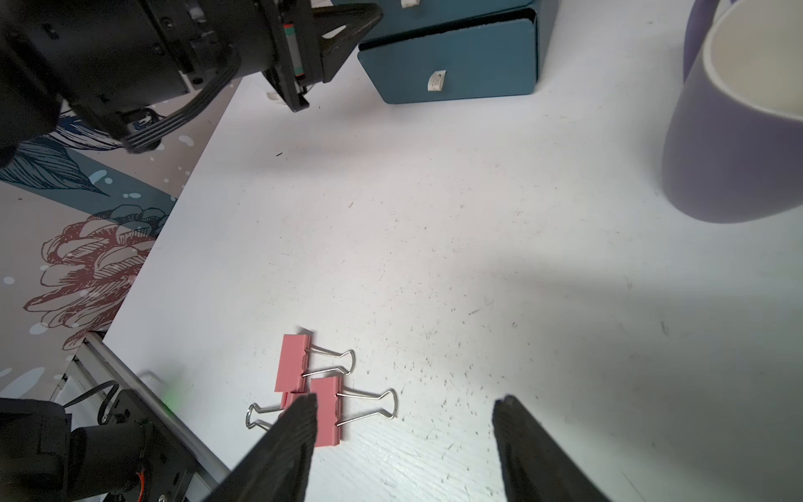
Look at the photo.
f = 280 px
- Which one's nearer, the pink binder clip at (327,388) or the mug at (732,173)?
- The mug
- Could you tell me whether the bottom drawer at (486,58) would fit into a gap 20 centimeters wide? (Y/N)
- Y
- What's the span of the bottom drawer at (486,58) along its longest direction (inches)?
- Roughly 7.1 inches
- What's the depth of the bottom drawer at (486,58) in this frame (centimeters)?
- Roughly 26.3 centimeters
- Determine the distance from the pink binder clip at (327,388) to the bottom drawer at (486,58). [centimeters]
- Roughly 31.9 centimeters
